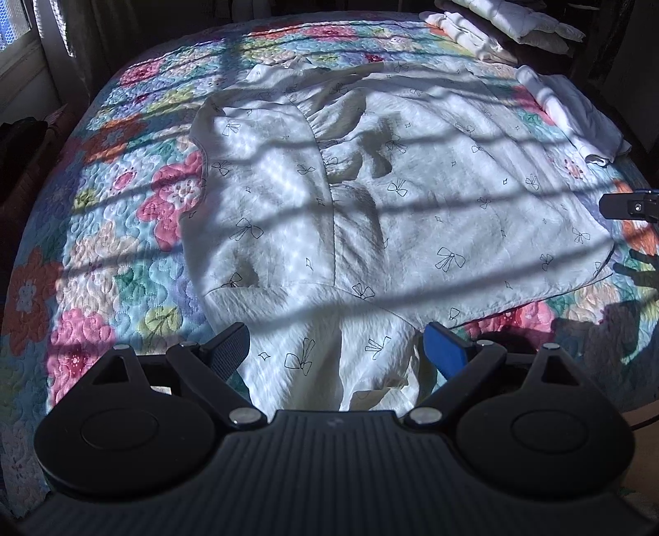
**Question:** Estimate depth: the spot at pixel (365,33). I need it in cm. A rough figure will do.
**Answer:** I'd say 72 cm.

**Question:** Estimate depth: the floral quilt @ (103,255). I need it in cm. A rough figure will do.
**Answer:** I'd say 36 cm.

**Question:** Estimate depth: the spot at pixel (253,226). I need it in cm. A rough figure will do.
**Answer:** I'd say 36 cm.

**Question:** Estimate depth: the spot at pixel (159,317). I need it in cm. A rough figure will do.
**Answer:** I'd say 32 cm.

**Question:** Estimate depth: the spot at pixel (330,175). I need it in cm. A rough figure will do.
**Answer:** I'd say 40 cm.

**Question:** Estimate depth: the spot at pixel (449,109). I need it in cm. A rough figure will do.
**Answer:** I'd say 50 cm.

